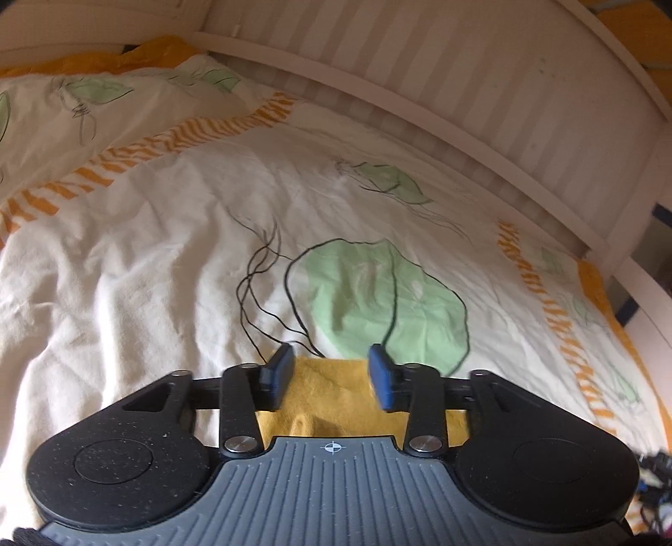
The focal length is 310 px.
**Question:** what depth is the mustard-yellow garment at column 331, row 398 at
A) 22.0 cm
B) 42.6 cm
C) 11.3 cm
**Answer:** A

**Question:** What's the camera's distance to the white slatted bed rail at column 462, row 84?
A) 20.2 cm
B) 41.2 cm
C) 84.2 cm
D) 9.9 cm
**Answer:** C

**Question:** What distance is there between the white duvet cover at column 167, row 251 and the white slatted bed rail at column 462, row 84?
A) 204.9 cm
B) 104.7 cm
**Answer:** B

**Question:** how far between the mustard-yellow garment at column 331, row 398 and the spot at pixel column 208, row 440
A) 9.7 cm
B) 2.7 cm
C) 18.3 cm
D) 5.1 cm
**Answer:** A

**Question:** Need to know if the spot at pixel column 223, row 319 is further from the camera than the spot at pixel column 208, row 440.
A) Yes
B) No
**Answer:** A

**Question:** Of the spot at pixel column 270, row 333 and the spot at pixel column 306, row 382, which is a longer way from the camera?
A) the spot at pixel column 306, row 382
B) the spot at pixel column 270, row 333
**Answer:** B

